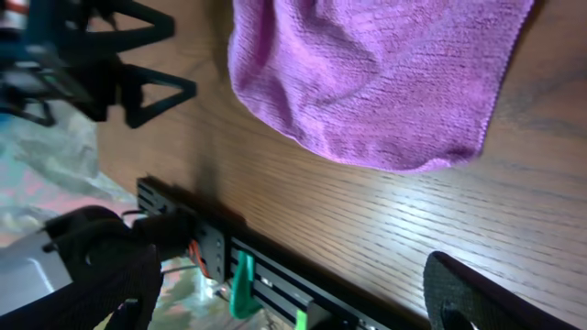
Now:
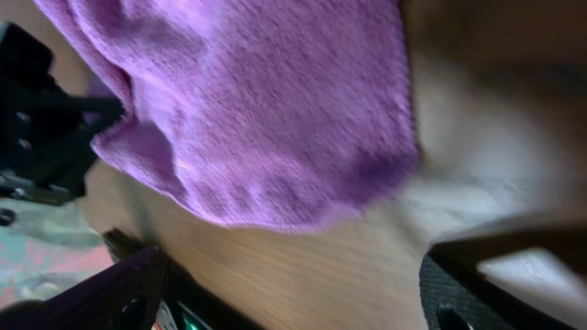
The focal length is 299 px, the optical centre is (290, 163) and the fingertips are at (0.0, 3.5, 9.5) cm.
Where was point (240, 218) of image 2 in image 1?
[356, 162]
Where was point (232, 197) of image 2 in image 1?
[355, 148]
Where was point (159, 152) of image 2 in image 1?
[281, 106]
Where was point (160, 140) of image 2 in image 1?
[283, 97]
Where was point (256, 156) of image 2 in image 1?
[386, 128]
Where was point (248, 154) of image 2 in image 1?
[382, 126]
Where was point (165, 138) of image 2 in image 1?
[286, 97]
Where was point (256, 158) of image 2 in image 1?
[385, 129]
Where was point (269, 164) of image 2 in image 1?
[389, 135]
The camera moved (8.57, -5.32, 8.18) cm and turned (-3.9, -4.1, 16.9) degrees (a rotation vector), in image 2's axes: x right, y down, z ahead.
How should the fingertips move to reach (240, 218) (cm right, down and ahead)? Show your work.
Same point in image 1: (356, 162)
Lens distortion: small
With the camera's turn undone = (356, 162) rotated by (3.9, 4.1, -16.9) degrees = (373, 119)
Shift in x = 373 − 240 = 133 px
Pixels from centre = 373 − 290 = 83 px
Depth = (focal length × move right − pixels from centre × move ahead) / shift = (299 × 8.57 − 83 × 8.18) / 133 = (2562.43 − 678.94) / 133 = 1883.49 / 133 = 14.2 cm
Right of the camera = (x − centre x) × depth / focal length = (240 − 290) × 14.2 / 299 = -2.4 cm
Down from the camera = (y − centre y) × depth / focal length = (218 − 163) × 14.2 / 299 = 2.6 cm
Offset = (right, down, depth) − fingertips = (-2.4, 2.6, 14.2) − (0.0, 3.5, 9.5) = (-2.4, -0.9, 4.7) cm
Between the fingers? no
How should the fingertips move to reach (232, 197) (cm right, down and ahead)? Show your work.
Same point in image 1: (355, 148)
Lens distortion: small
With the camera's turn undone = (355, 148) rotated by (3.9, 4.1, -16.9) degrees = (368, 105)
Shift in x = 368 − 232 = 136 px
Pixels from centre = 368 − 290 = 78 px
Depth = (focal length × move right − pixels from centre × move ahead) / shift = (299 × 8.57 − 78 × 8.18) / 136 = (2562.43 − 638.04) / 136 = 1924.39 / 136 = 14.1 cm
Right of the camera = (x − centre x) × depth / focal length = (232 − 290) × 14.1 / 299 = -2.7 cm
Down from the camera = (y − centre y) × depth / focal length = (197 − 163) × 14.1 / 299 = 1.6 cm
Offset = (right, down, depth) − fingertips = (-2.7, 1.6, 14.1) − (0.0, 3.5, 9.5) = (-2.7, -1.9, 4.6) cm
Between the fingers? no
